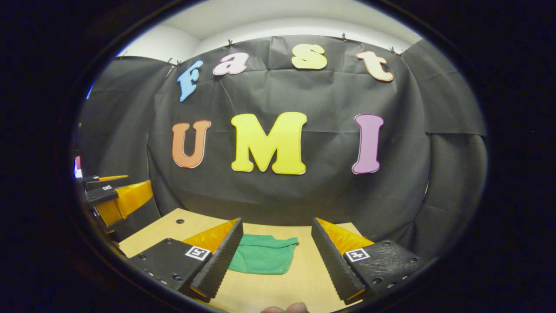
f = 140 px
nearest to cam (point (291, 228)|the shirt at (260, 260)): shirt at (260, 260)
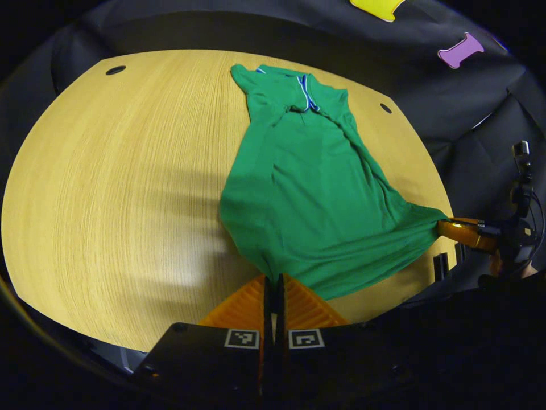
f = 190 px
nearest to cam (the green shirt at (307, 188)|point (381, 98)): green shirt at (307, 188)
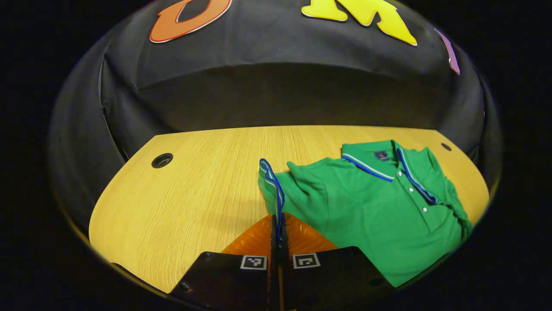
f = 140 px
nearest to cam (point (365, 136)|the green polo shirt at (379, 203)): green polo shirt at (379, 203)
